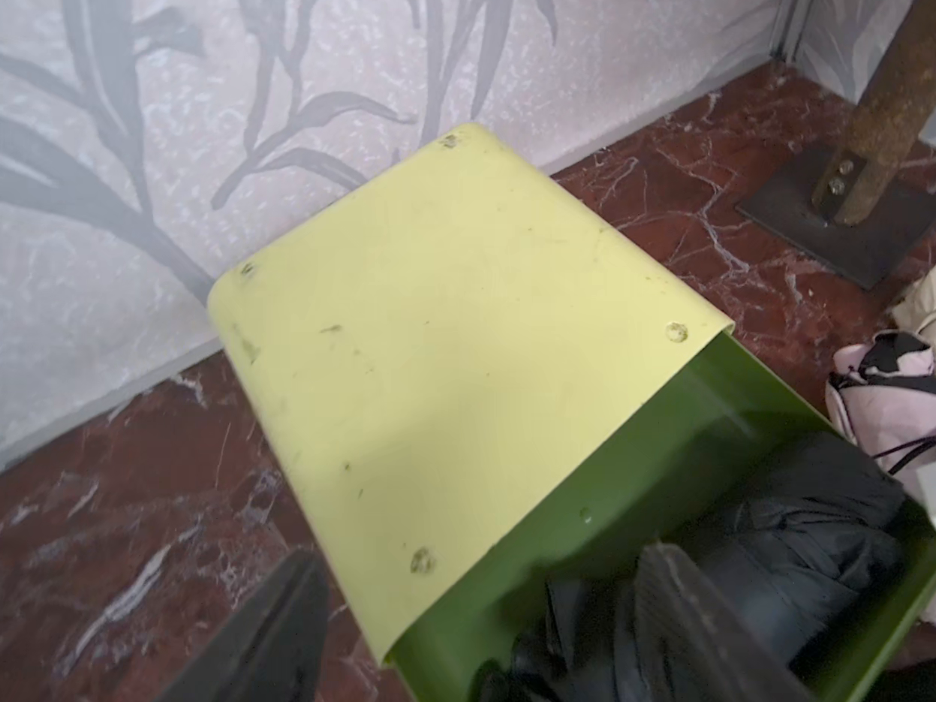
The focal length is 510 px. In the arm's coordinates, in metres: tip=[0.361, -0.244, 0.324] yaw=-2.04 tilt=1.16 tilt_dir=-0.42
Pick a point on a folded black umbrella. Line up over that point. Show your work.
Folded black umbrella: pixel (800, 525)
Spot straight below the gripper: (526, 659)
Gap right in the picture ≈ 0.108 m
Gap up in the picture ≈ 0.035 m
Picture right, in the arm's axes = (cos(yaw), sin(yaw)) = (cos(-2.04), sin(-2.04)) = (-0.452, -0.892)
Picture up, in the arm's axes = (-sin(yaw), cos(yaw)) = (0.892, -0.452)
Move = gap right × picture right + gap up × picture up = 0.108 × (-0.452, -0.892) + 0.035 × (0.892, -0.452) = (-0.018, -0.112) m
New position = tip + move = (0.361, -0.244) + (-0.018, -0.112) = (0.343, -0.356) m
Length of the move = √((-0.018)² + (-0.112)²) = 0.113 m
Already lined up (within 0.02 m)? 0.113 ≥ 0.02, so no
